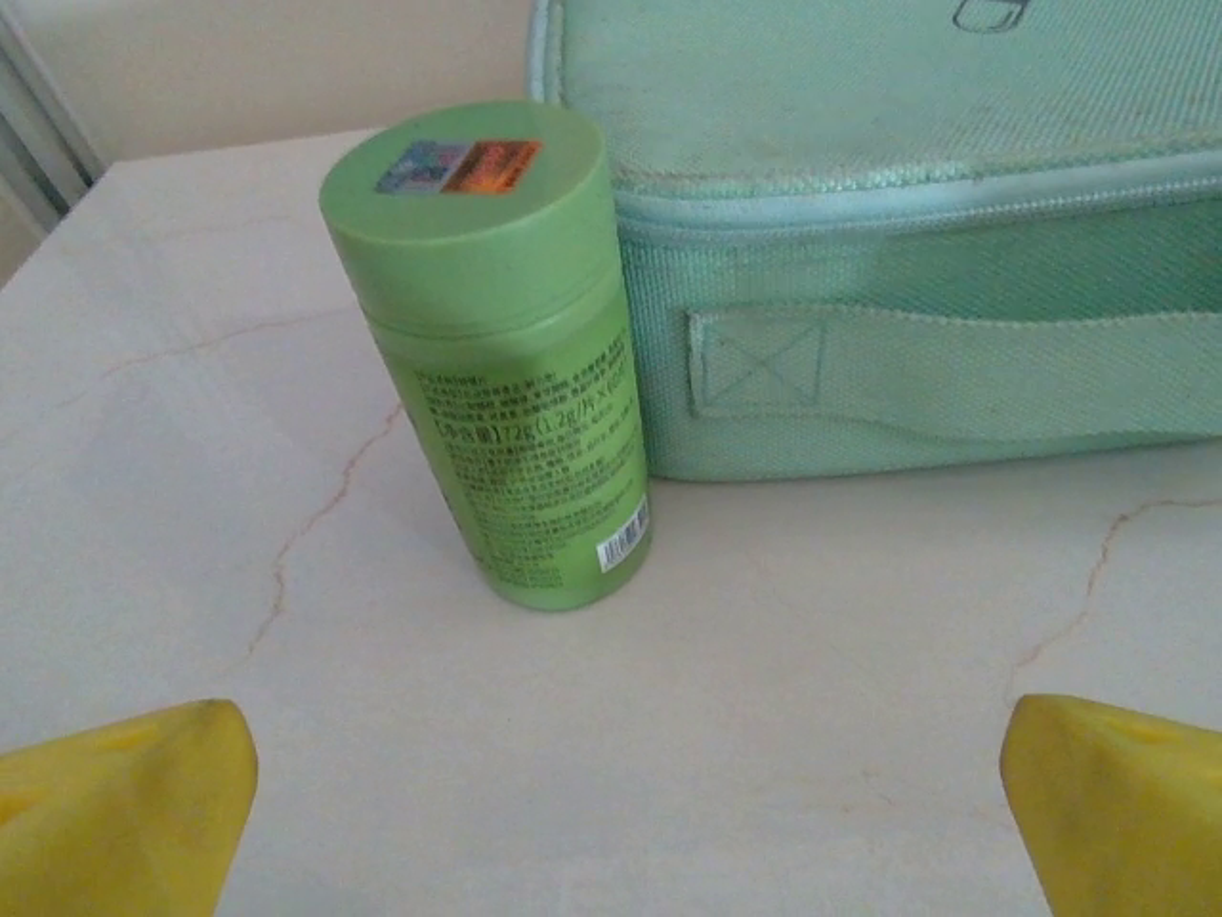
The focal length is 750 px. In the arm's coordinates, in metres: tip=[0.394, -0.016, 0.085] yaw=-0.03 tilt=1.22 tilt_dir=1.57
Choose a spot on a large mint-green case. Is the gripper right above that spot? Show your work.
Large mint-green case: pixel (923, 224)
Where the gripper would land: (660, 893)
Error right in the image ≈ 0.061 m
Error up in the image ≈ 0.092 m
Image right, in the arm's axes = (cos(yaw), sin(yaw)) = (cos(-0.03), sin(-0.03)) = (1.000, -0.030)
Image up, in the arm's axes = (-sin(yaw), cos(yaw)) = (0.030, 1.000)
Move = error right * image right + error up * image up = 0.061 * (1.000, -0.030) + 0.092 * (0.030, 1.000) = (0.064, 0.090) m
Goal = tip + move = (0.394, -0.016) + (0.064, 0.090) = (0.458, 0.074) m
Length of the move = sqrt(0.064^2 + 0.090^2) = 0.110 m
Lined up (within 0.02 m)? 0.110 >= 0.02, so no
